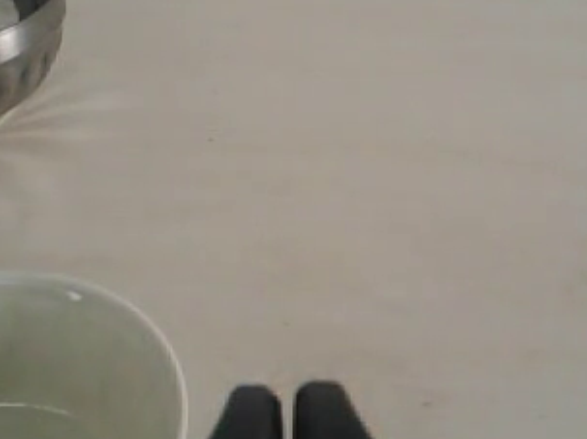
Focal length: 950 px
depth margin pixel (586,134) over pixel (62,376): 162 mm
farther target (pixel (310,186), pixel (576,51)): pixel (576,51)
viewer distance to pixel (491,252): 404 mm
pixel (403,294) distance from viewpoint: 384 mm
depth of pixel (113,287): 387 mm
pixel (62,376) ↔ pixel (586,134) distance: 290 mm
